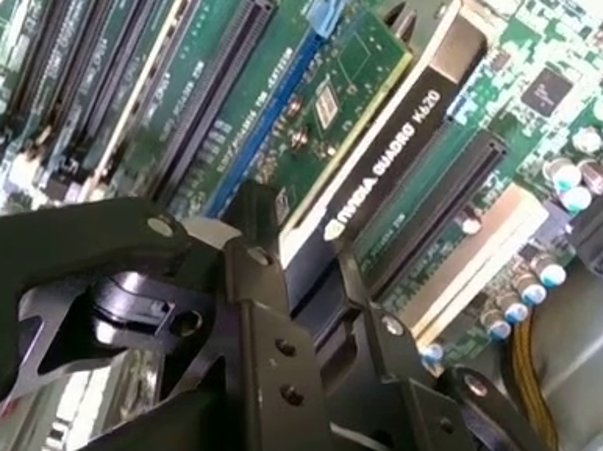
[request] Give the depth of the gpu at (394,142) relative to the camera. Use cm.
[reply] 12 cm.
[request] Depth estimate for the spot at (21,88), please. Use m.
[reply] 0.18 m.
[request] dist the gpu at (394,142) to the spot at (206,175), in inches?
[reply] 3 in.
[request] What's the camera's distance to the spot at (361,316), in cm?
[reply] 13 cm.
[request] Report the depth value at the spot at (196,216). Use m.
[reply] 0.20 m.
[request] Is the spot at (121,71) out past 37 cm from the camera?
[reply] No.
